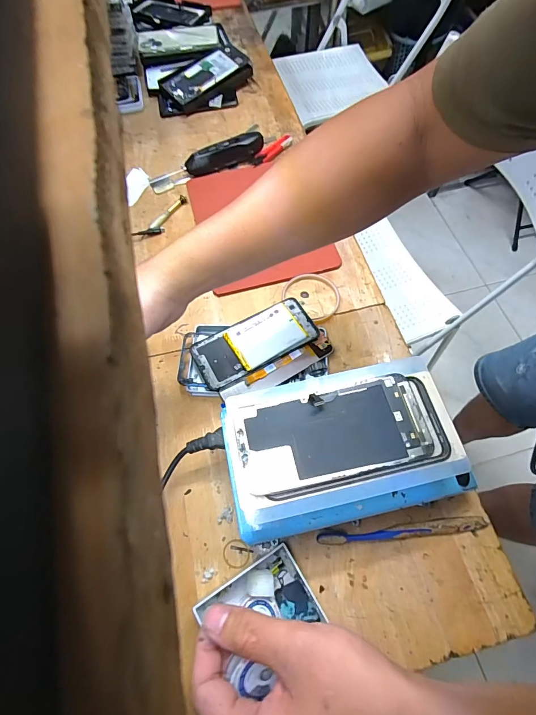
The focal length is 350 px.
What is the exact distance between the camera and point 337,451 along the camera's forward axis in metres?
0.29

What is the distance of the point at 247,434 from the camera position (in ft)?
0.97

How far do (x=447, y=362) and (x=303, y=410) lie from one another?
110.3 centimetres

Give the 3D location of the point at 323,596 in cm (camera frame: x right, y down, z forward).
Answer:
(5.7, 24.7, 36.4)

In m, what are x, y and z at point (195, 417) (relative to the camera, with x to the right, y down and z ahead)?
(-0.092, 0.076, 0.444)

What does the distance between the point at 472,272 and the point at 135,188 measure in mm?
1283

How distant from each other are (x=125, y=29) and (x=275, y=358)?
69.1cm

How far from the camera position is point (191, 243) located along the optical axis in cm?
28.1

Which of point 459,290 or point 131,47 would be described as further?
point 459,290

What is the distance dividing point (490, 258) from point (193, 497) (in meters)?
1.48

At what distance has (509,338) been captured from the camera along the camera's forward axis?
1200 mm

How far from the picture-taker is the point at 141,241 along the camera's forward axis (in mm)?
562

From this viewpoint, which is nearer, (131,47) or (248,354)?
(248,354)

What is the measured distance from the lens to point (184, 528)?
0.39 m

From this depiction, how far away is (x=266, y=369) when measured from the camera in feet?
1.48

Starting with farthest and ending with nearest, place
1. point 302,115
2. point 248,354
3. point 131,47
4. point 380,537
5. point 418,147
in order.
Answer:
point 302,115 > point 131,47 > point 248,354 > point 380,537 > point 418,147

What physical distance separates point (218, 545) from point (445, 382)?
1069 mm

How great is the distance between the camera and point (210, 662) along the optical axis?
0.700 ft

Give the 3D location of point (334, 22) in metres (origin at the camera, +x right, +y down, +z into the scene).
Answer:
(0.220, -1.116, 1.176)

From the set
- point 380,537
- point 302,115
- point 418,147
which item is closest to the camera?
point 418,147

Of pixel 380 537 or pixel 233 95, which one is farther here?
pixel 233 95

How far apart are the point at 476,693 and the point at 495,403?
2.128 ft

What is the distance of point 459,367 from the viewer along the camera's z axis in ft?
3.99
